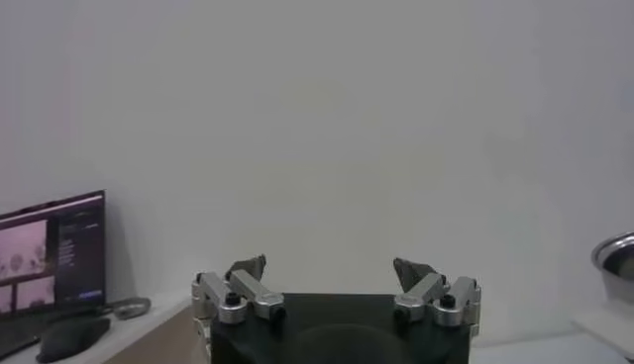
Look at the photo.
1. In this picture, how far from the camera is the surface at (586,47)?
approximately 57.4 cm
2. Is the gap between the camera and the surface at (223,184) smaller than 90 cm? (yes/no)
yes
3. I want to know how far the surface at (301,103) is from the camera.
approximately 66.4 cm
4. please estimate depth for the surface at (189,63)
approximately 71.1 cm
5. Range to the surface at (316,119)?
approximately 65.9 cm
